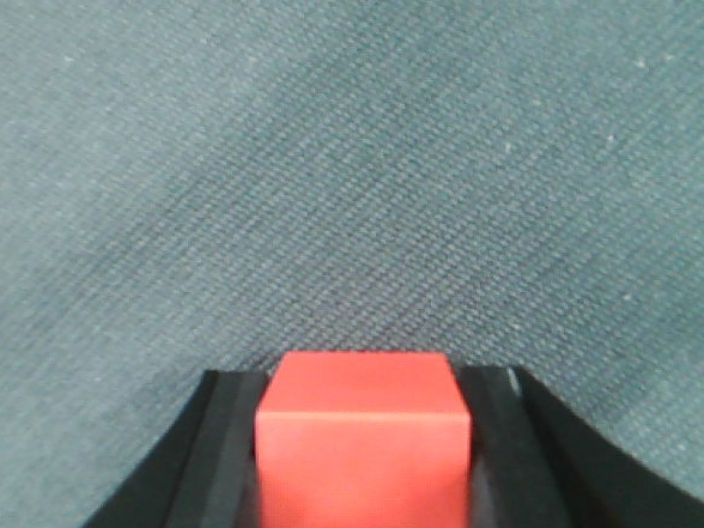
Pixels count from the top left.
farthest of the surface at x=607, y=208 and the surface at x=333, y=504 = The surface at x=607, y=208
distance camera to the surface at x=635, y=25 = 5 inches
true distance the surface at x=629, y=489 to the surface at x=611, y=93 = 3 inches
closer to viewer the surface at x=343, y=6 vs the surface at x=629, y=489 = The surface at x=629, y=489
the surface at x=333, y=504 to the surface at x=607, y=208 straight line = 3 inches
